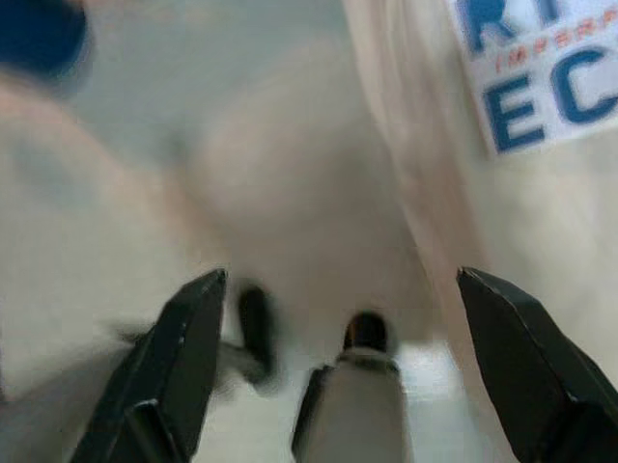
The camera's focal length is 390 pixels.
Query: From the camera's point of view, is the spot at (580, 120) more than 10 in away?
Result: no
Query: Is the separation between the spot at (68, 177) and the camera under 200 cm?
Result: yes
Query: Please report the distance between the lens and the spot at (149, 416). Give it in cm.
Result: Maybe 6.6 cm.
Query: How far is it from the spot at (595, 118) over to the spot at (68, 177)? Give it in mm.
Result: About 997 mm apart.
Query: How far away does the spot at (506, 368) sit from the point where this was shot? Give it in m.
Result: It's roughly 0.086 m from the lens.
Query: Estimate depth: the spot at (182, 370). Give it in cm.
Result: 7.5 cm.
